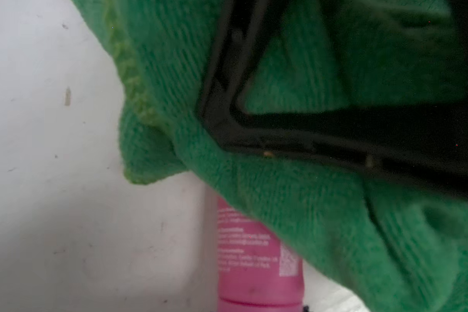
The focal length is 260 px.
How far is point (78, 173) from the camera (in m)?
0.10
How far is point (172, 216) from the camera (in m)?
0.10
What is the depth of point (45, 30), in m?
0.11
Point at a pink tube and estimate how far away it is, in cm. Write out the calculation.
Pixel: (260, 270)
Opposite edges: (218, 296), (302, 297)
Span in the image = √((302 − 218)² + (297 − 296)²) = 84 px
Real span ≈ 2.8 cm
Distance from the camera = focal length × real span ÷ span in the image = 260 × 2.8 ÷ 84 = 8.7 cm
